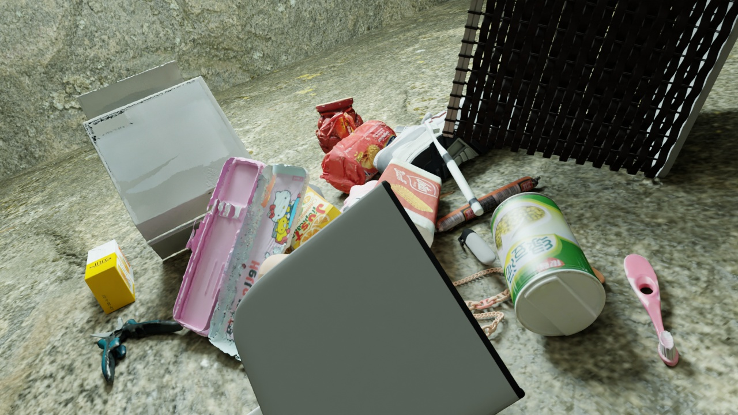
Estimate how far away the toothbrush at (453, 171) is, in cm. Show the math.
Edge pixels: (424, 119), (481, 215)
Actual size across the view ≈ 14.2 cm
Apparent size = √((481 - 424)² + (215 - 119)²) = 112 px
Focal length ≈ 530 px
Distance = focal length · actual size / apparent size = 530 · 14.2 / 112 = 67.2 cm
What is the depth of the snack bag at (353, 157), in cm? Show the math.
Edge pixels: (330, 184), (389, 127)
Actual size across the view ≈ 13.4 cm
Apparent size = √((389 - 330)² + (184 - 127)²) = 82 px
Distance = focal length · actual size / apparent size = 530 · 13.4 / 82 = 86.6 cm
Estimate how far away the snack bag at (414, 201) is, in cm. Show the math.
Edge pixels: (380, 175), (433, 238)
Actual size across the view ≈ 9.4 cm
Apparent size = √((433 - 380)² + (238 - 175)²) = 82 px
Distance = focal length · actual size / apparent size = 530 · 9.4 / 82 = 60.8 cm
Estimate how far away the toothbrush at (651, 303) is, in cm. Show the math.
Edge pixels: (632, 254), (677, 363)
Actual size across the view ≈ 9.2 cm
Apparent size = √((677 - 632)² + (363 - 254)²) = 118 px
Distance = focal length · actual size / apparent size = 530 · 9.2 / 118 = 41.3 cm
